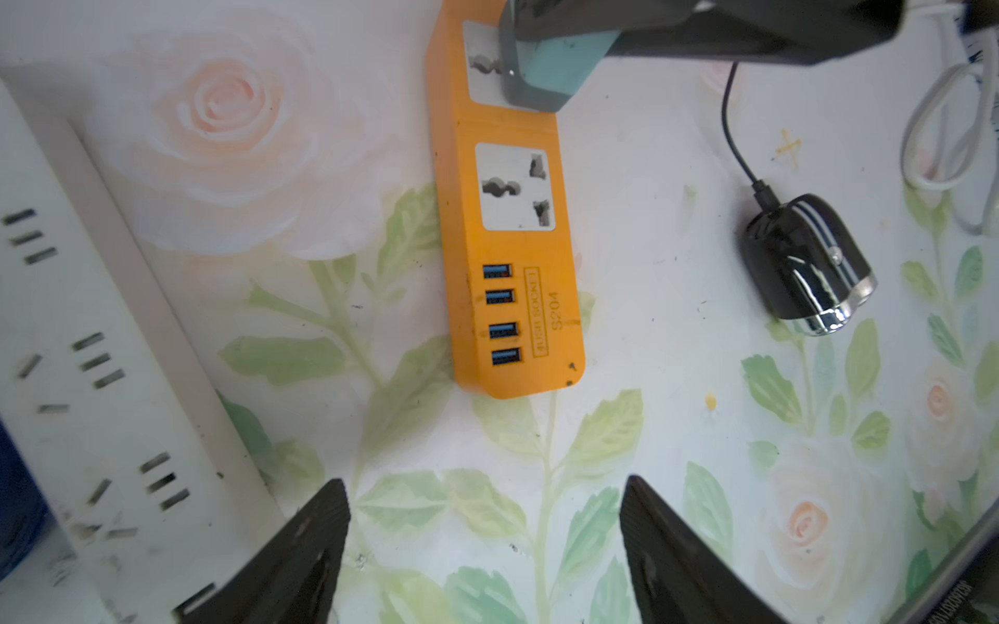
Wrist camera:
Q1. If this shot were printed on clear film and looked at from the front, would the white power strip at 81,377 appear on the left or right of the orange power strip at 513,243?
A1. Left.

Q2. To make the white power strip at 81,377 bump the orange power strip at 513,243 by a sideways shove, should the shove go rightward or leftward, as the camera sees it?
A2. Rightward.

